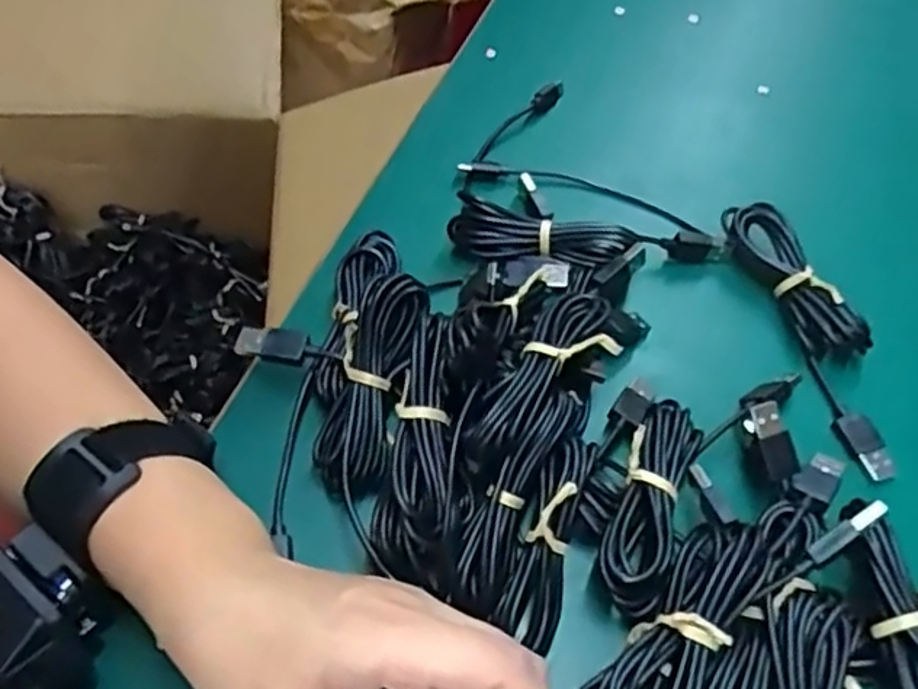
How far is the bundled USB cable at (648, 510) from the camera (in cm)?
31.9
